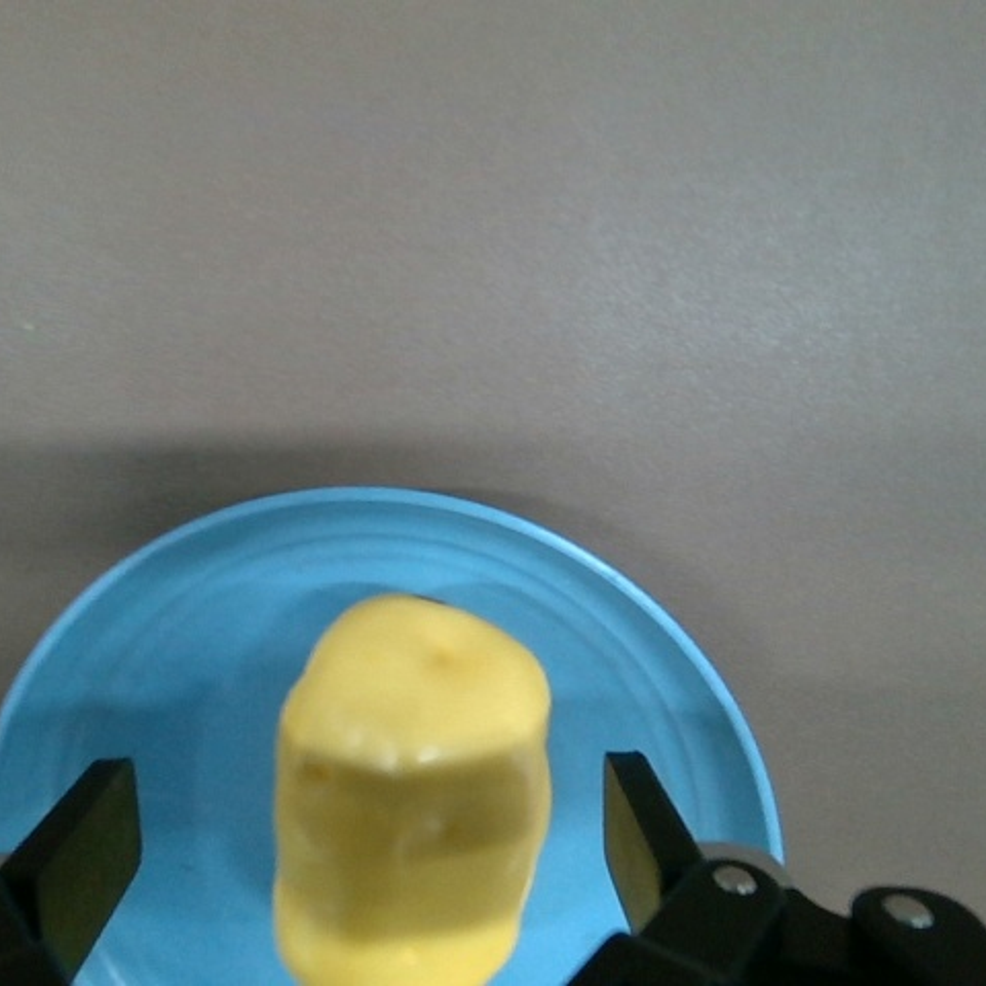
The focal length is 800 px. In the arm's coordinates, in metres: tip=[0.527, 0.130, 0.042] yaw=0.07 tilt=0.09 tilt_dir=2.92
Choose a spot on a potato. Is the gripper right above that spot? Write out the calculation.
Potato: at (415, 802)
Going straight down, the gripper lands at: (373, 785)
Offset right in the picture ≈ 0.010 m
Offset up in the picture ≈ 0.001 m
Picture right, in the arm's axes = (cos(yaw), sin(yaw)) = (cos(0.07), sin(0.07)) = (0.998, 0.070)
Picture up, in the arm's axes = (-sin(yaw), cos(yaw)) = (-0.070, 0.998)
Move = offset right × picture right + offset up × picture up = 0.010 × (0.998, 0.070) + 0.001 × (-0.070, 0.998) = (0.010, 0.002) m
New position = tip + move = (0.527, 0.130) + (0.010, 0.002) = (0.537, 0.132) m
Distance to move = √(0.010² + 0.002²) = 0.010 m
Lined up (within 0.02 m)? 0.010 < 0.02, so yes
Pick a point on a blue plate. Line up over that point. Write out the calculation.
Blue plate: at (173, 658)
Going straight down, the gripper lands at: (373, 785)
Offset right in the picture ≈ -0.056 m
Offset up in the picture ≈ 0.015 m
Picture right, in the arm's axes = (cos(yaw), sin(yaw)) = (cos(0.07), sin(0.07)) = (0.998, 0.070)
Picture up, in the arm's axes = (-sin(yaw), cos(yaw)) = (-0.070, 0.998)
Move = offset right × picture right + offset up × picture up = -0.056 × (0.998, 0.070) + 0.015 × (-0.070, 0.998) = (-0.057, 0.011) m
New position = tip + move = (0.527, 0.130) + (-0.057, 0.011) = (0.470, 0.141) m
Distance to move = √((-0.057)² + 0.011²) = 0.058 m
Lined up already (within 0.02 m)? 0.058 ≥ 0.02, so no
